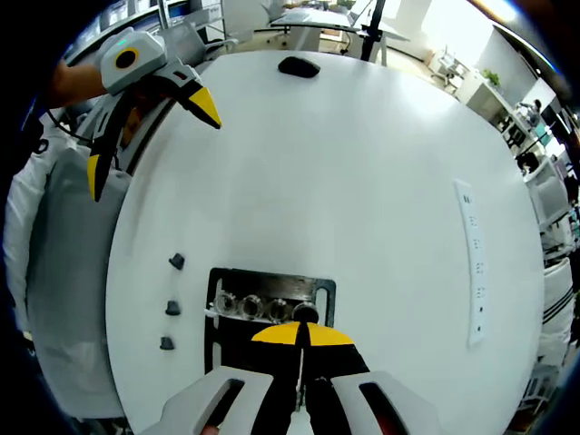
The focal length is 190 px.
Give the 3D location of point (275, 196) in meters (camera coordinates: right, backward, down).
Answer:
(-0.018, -0.234, -0.026)

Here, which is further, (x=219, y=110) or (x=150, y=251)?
(x=219, y=110)

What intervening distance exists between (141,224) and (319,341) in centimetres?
27.5

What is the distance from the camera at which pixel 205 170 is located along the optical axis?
0.819 ft

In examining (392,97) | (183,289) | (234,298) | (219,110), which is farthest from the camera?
(392,97)

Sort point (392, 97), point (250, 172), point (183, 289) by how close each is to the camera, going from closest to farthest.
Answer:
point (183, 289), point (250, 172), point (392, 97)

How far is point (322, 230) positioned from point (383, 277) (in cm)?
9.3

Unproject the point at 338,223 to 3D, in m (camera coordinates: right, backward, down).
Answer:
(0.057, -0.223, 0.007)

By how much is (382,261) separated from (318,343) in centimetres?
16.3

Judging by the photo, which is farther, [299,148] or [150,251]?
[299,148]

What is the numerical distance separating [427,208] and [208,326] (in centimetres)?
33.2

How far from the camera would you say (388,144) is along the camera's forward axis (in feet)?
0.907

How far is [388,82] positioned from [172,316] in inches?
26.05

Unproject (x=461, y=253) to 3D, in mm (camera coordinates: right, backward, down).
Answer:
(269, -209, 51)

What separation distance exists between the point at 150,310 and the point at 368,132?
419 mm

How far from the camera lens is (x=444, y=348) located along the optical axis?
0.157 m

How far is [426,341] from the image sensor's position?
0.165m

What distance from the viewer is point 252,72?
0.361 m

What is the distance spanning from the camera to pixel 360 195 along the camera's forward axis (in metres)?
0.238

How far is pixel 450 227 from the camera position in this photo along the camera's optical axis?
22.5cm

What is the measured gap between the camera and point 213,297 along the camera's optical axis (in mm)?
185

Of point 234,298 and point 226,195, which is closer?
point 234,298

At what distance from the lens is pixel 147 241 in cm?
21.0
